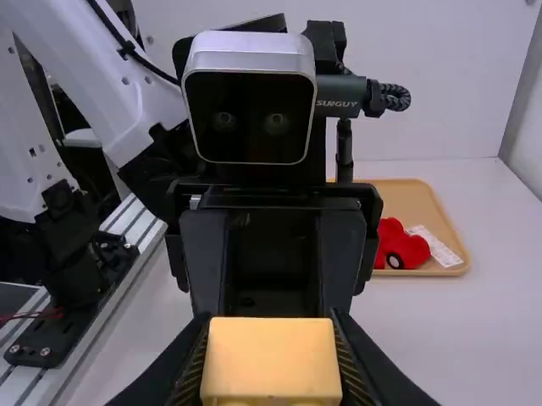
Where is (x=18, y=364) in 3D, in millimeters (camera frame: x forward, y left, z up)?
(369, 285, -177)

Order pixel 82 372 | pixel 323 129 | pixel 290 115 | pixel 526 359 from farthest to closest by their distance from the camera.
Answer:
1. pixel 82 372
2. pixel 526 359
3. pixel 323 129
4. pixel 290 115

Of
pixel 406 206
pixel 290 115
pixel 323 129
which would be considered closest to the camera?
pixel 290 115

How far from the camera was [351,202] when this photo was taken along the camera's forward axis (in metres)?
0.145

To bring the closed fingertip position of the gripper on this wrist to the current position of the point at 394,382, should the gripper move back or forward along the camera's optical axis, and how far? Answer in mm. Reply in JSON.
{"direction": "back", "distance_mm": 39}

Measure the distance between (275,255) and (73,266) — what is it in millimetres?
339

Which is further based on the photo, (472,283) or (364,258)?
(472,283)

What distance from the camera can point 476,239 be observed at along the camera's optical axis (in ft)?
1.733

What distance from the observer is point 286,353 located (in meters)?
0.077

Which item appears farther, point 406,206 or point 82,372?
point 406,206

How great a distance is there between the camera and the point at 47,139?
1.068ft

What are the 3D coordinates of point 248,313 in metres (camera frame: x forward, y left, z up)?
(0.148, 0.011, -0.048)

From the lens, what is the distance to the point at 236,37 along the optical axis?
0.338ft

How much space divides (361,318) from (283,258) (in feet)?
1.042

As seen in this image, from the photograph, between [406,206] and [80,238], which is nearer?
[80,238]

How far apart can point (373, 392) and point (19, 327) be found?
494 mm

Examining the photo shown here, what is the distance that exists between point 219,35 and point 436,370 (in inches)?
15.68

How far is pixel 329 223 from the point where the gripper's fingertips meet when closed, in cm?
5.1

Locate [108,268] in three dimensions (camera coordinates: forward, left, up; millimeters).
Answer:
(469, 232, -88)

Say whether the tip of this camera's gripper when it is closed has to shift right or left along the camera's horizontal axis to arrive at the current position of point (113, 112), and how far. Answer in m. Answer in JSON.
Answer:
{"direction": "left", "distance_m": 0.110}

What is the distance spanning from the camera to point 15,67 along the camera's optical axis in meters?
0.286

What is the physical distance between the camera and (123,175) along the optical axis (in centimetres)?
24.8

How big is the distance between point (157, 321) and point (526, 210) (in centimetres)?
63.7

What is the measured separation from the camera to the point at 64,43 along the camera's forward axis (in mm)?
214

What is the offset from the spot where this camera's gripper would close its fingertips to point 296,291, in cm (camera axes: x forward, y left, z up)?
(6.1, -1.1, -0.5)

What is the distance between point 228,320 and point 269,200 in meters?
0.068

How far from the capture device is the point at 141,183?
24.5cm
